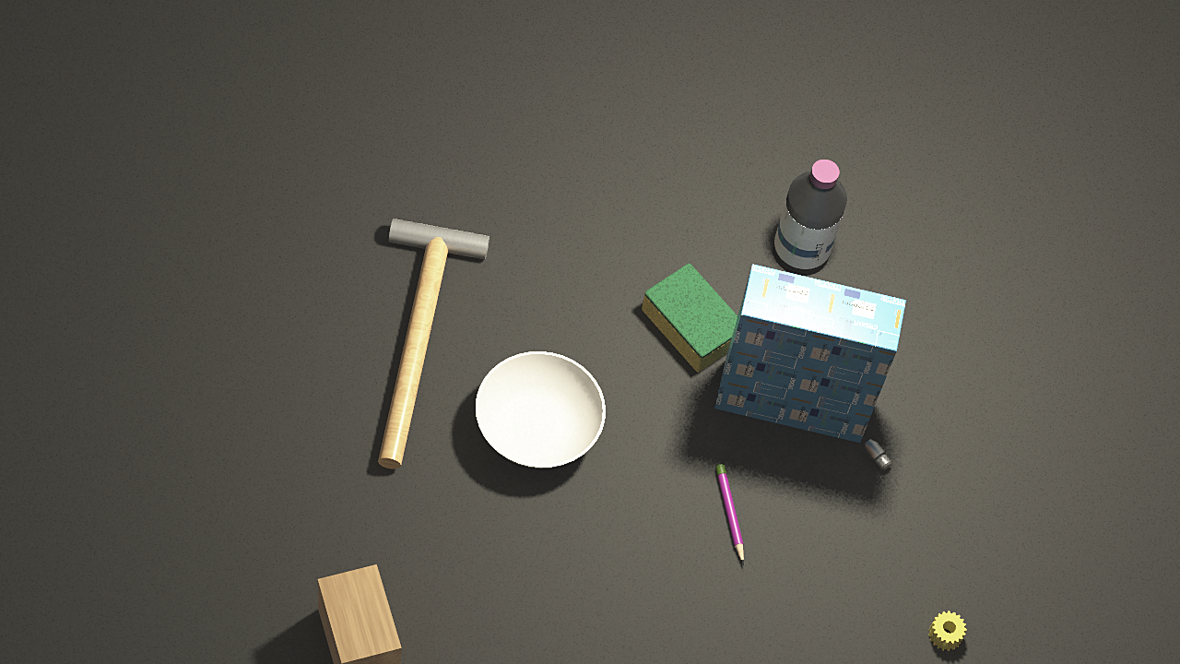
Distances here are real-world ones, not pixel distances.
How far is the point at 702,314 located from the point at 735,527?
9.69 inches

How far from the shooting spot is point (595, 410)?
2.776 m

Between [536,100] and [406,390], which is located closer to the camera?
[406,390]

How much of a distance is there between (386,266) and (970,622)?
75.2 cm

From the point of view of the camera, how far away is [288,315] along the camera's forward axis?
9.291ft

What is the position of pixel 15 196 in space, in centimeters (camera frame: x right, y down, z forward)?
(-64.4, -15.1, 287.5)

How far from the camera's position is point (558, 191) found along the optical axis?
294.1 centimetres

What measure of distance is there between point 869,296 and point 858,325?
0.122 feet

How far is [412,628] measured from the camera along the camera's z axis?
2.666m

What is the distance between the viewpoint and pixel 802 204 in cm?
280.8

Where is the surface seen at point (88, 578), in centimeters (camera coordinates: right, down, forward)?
(-52.0, 25.6, 266.1)

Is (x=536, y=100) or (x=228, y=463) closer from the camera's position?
(x=228, y=463)

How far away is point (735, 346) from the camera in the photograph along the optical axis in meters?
2.696

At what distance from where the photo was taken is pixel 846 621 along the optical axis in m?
2.713

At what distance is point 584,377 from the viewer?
9.141ft

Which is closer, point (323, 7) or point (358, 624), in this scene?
point (358, 624)

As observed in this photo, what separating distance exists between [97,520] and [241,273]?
0.333 m

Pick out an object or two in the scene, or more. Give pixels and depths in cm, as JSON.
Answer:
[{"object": "box", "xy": [809, 353], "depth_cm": 267.5}, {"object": "block", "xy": [358, 618], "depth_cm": 258.3}]
